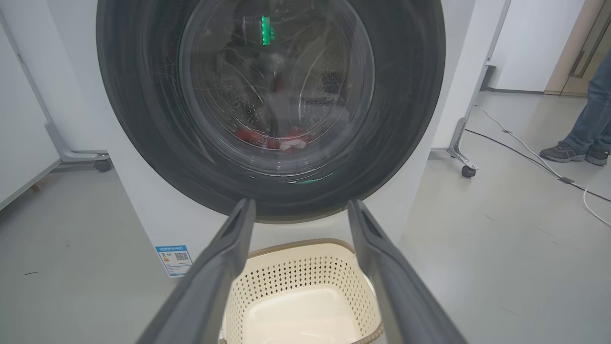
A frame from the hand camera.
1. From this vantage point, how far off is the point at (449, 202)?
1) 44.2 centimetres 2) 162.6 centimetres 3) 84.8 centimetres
3) 84.8 centimetres
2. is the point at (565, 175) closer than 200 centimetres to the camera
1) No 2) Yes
2) Yes
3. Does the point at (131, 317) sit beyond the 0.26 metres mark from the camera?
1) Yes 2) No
1) Yes
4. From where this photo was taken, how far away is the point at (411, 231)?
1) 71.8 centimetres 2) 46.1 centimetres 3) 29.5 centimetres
1) 71.8 centimetres
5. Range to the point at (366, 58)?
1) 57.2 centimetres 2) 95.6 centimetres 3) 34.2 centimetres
3) 34.2 centimetres
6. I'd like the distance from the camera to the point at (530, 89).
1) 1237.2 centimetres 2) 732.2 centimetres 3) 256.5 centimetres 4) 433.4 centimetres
3) 256.5 centimetres
